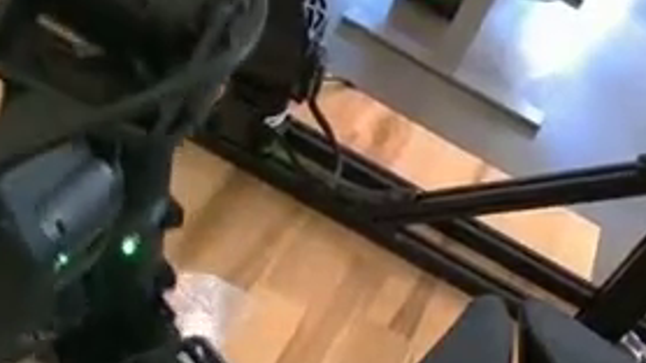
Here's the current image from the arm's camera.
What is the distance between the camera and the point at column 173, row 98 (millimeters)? 303 millimeters.
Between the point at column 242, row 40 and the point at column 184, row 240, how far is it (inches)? 13.1 inches.
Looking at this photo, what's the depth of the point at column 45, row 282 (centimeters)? 27.3 centimeters.
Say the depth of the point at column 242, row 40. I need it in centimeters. 31.0 centimeters.
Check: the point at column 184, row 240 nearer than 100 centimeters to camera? Yep.
